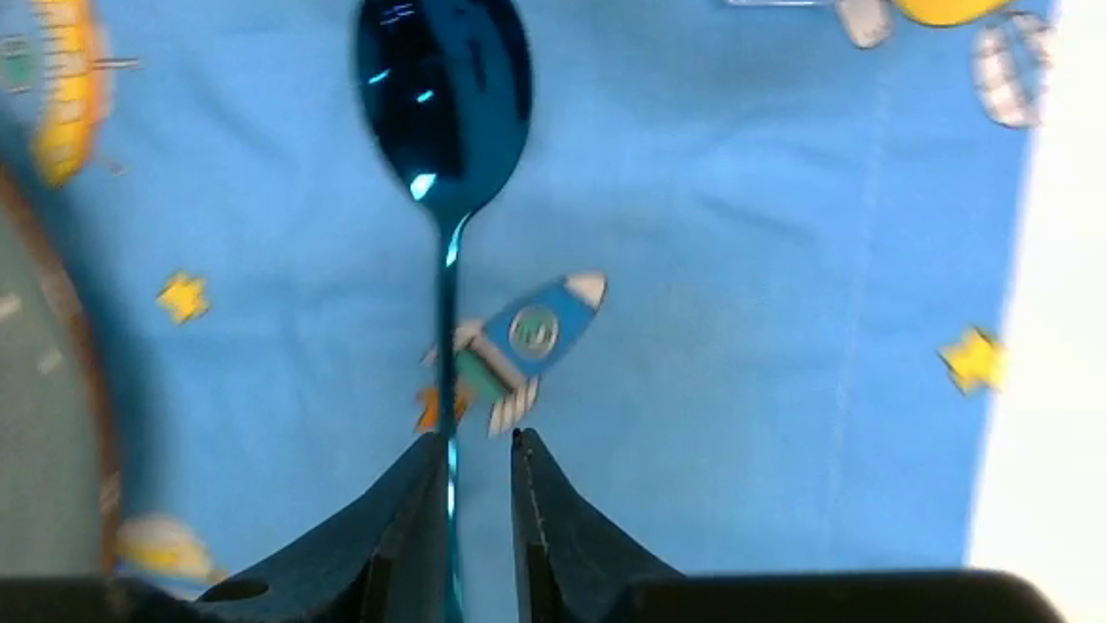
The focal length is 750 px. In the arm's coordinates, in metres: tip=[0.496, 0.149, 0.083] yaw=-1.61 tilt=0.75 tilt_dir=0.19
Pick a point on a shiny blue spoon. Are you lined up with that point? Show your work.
Shiny blue spoon: pixel (447, 69)
Spot straight below the gripper: (514, 406)
Gap right in the image ≈ -0.010 m
Gap up in the image ≈ 0.076 m
Image right, in the arm's axes = (cos(yaw), sin(yaw)) = (cos(-1.61), sin(-1.61)) = (-0.039, -0.999)
Image up, in the arm's axes = (-sin(yaw), cos(yaw)) = (0.999, -0.039)
Move = gap right × image right + gap up × image up = -0.010 × (-0.039, -0.999) + 0.076 × (0.999, -0.039) = (0.076, 0.007) m
Target = tip + move = (0.496, 0.149) + (0.076, 0.007) = (0.572, 0.156) m
Distance to move = √(0.076² + 0.007²) = 0.076 m
Lined up (within 0.02 m)? 0.076 ≥ 0.02, so no
